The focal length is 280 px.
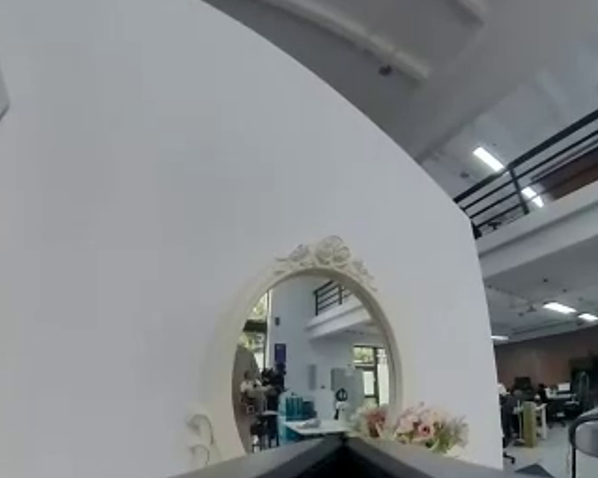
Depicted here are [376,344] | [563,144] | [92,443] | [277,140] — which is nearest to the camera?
[92,443]

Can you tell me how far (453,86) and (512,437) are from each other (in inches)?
247.60

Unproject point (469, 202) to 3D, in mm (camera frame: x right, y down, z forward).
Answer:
(2296, -588, 3504)

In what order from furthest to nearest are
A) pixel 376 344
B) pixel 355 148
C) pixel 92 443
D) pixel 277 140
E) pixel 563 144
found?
1. pixel 563 144
2. pixel 355 148
3. pixel 277 140
4. pixel 376 344
5. pixel 92 443

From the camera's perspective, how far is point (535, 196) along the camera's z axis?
89.05 inches

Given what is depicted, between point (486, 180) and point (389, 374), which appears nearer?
point (389, 374)

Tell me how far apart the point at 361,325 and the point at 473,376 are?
0.550 m

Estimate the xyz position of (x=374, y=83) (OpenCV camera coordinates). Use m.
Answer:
(1.093, -2.461, 4.191)

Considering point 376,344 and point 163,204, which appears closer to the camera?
point 163,204

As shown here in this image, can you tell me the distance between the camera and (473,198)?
3.692 m

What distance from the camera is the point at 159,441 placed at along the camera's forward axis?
16.59 inches

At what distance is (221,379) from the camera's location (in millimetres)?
506

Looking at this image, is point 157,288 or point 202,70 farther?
point 202,70

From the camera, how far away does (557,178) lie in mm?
2346

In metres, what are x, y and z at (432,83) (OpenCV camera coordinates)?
(1.924, -2.469, 3.926)

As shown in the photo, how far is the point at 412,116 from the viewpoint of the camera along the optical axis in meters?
4.323

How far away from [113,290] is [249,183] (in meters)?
0.426

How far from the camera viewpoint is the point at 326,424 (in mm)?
573

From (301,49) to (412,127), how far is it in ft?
6.792

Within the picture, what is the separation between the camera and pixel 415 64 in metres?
3.836

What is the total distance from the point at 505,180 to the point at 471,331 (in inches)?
125.62

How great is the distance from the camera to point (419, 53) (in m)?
3.727

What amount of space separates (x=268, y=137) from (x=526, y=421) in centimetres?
622.6
